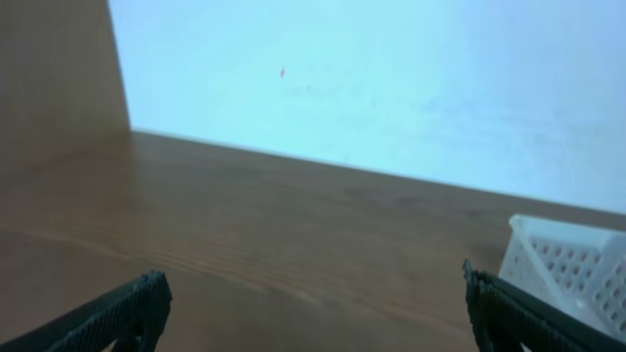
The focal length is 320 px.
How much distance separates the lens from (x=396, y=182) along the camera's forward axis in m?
0.61

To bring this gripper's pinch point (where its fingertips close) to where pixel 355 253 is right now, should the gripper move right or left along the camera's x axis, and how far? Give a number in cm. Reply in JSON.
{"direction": "right", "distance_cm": 5.3}

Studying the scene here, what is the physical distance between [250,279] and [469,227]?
34.3 centimetres

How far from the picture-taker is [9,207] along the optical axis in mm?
429

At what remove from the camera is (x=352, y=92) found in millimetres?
576

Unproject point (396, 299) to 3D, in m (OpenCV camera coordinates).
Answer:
(0.090, 0.136, 0.351)

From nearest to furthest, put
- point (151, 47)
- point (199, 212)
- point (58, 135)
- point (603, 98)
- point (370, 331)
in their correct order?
1. point (370, 331)
2. point (199, 212)
3. point (603, 98)
4. point (58, 135)
5. point (151, 47)

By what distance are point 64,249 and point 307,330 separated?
30.1 centimetres

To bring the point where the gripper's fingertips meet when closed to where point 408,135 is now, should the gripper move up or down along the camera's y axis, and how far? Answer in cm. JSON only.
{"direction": "up", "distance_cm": 11.0}

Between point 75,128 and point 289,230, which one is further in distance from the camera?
point 75,128

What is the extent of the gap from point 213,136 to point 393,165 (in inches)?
15.01

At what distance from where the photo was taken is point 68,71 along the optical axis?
55.7 cm

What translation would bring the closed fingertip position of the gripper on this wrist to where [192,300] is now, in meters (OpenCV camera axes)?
(-0.125, 0.093, 0.228)

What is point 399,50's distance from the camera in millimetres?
528

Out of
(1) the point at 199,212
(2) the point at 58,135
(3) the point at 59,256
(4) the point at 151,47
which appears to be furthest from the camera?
(4) the point at 151,47

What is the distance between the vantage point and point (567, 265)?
1.172 ft

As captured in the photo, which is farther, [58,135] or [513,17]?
[58,135]

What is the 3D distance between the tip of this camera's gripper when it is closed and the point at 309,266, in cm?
29.9

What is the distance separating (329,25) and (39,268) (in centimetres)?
51.9

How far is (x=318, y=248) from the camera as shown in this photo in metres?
0.42

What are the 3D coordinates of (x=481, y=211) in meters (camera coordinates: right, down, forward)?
(0.282, 0.060, 0.538)

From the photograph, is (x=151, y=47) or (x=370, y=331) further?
(x=151, y=47)

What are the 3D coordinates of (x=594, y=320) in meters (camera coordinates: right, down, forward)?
(0.308, 0.159, 0.348)

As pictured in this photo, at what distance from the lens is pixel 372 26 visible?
52.3 cm

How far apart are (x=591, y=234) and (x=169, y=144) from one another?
2.305 feet

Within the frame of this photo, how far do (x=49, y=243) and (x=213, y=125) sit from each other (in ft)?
1.20

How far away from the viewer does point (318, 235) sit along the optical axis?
0.44 meters
